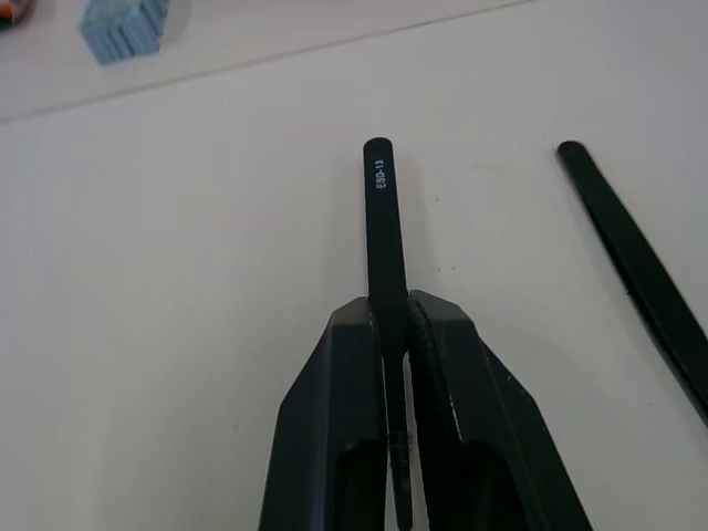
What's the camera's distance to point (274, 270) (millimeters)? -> About 136 mm from the camera.
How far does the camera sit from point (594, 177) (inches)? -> Close to 5.2 in.
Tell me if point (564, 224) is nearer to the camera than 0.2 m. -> yes
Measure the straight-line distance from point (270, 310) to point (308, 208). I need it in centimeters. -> It's about 4.1 cm.
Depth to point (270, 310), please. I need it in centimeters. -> It's about 12.7 cm away.
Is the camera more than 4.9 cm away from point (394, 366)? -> yes
